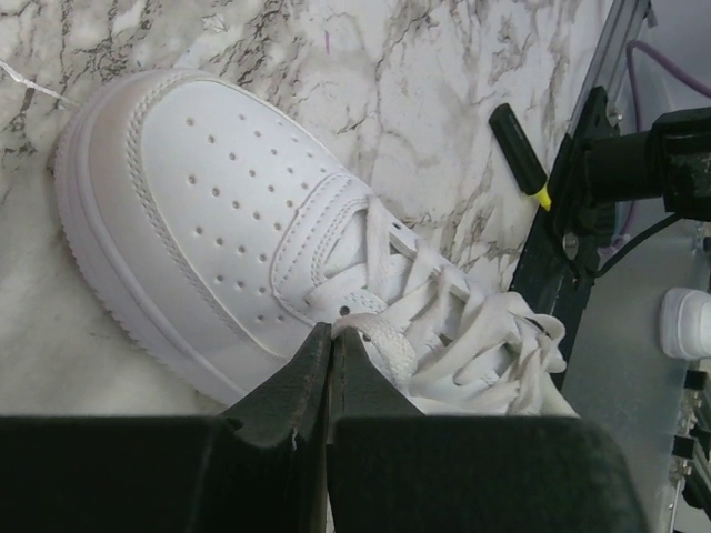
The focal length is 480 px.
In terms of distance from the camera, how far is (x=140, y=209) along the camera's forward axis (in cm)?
14.8

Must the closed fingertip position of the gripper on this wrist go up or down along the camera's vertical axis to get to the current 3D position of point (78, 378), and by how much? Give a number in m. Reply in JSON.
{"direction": "down", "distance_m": 0.020}

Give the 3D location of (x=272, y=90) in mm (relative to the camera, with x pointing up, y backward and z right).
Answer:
(85, -233, -40)

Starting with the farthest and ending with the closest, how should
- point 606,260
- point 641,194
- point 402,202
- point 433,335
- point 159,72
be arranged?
point 606,260
point 641,194
point 402,202
point 433,335
point 159,72

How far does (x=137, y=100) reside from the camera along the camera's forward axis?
14.5 centimetres

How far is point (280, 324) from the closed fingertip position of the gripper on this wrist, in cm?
2.8

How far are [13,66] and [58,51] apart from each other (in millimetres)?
16

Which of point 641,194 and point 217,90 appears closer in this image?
point 217,90

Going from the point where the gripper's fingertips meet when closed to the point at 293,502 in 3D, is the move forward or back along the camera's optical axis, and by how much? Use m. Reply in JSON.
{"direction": "back", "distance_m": 0.093}

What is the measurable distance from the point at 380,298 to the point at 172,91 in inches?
3.80

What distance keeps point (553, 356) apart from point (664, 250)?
599mm

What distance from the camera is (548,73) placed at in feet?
1.423

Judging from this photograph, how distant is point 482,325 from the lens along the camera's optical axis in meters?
0.180

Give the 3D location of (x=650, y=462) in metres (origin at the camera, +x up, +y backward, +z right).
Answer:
(-0.261, -0.629, 0.393)

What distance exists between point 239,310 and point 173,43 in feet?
0.391

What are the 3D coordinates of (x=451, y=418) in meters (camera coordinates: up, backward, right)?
(-0.011, -0.034, 0.007)

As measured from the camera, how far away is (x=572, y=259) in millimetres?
445

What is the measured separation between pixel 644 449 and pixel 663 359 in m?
0.132

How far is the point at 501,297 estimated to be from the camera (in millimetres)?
189

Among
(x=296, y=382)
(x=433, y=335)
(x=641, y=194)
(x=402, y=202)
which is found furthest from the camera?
(x=641, y=194)

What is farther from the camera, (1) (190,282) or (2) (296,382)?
(1) (190,282)

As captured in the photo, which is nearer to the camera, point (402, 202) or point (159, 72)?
point (159, 72)

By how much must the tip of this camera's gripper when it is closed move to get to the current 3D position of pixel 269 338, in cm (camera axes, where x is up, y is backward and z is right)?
(-0.5, -2.1, -2.4)

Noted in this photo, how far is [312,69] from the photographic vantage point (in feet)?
0.819

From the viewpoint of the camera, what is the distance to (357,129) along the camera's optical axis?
27.1 cm

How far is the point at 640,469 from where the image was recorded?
601 millimetres

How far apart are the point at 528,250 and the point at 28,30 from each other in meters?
0.360
